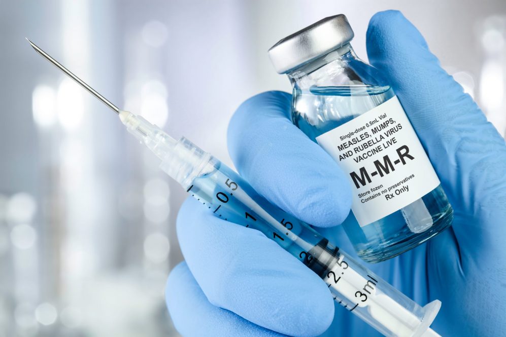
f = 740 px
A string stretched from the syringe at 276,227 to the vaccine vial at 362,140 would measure 3 centimeters.
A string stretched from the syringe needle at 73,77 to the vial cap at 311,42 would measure 6 centimeters.
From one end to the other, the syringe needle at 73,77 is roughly 3 centimeters.
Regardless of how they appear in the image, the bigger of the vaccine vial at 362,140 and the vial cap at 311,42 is the vaccine vial.
